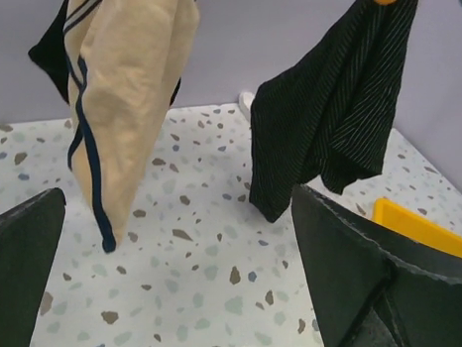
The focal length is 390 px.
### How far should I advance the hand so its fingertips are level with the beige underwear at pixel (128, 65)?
About 91 mm

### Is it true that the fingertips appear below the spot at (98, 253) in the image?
No

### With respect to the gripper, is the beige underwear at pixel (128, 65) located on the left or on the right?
Left

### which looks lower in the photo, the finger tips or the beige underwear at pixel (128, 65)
The finger tips

